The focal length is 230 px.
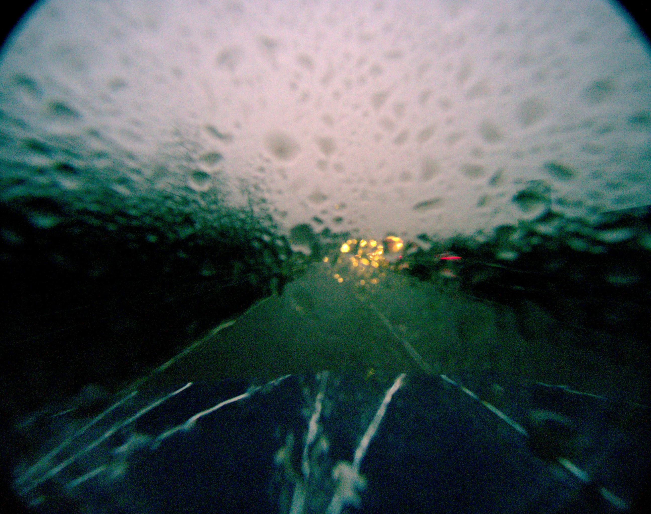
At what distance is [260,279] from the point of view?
10.3 m

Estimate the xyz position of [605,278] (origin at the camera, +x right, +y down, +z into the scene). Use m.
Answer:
(6.33, 0.44, 5.19)

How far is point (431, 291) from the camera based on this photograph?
10.2 m

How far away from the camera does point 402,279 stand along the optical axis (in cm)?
1558

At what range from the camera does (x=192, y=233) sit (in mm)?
31181

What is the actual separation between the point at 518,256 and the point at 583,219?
7.28 m

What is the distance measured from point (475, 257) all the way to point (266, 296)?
33083 mm

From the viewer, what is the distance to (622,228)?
1603 centimetres

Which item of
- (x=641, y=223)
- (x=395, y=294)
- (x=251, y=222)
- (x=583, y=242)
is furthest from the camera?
(x=251, y=222)

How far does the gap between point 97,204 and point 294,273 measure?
53.4 feet

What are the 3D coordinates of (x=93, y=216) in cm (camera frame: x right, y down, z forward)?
(-1639, -299, 1604)

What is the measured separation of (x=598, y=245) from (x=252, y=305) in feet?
79.5

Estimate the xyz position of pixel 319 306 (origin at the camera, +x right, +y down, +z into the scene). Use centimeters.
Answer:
(-26, 158, 773)

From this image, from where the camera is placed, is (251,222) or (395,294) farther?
(251,222)

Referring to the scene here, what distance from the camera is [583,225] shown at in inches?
720

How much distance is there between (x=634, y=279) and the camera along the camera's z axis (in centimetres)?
473

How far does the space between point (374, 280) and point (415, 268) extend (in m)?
4.50

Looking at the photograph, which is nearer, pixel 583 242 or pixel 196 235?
pixel 583 242

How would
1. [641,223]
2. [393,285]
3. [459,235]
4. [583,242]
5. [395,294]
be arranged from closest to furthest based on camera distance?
[395,294], [393,285], [641,223], [583,242], [459,235]

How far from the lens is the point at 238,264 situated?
34863 millimetres

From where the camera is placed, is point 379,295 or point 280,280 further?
point 280,280

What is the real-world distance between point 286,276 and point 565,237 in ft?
79.2

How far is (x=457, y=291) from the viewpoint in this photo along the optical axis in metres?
9.96
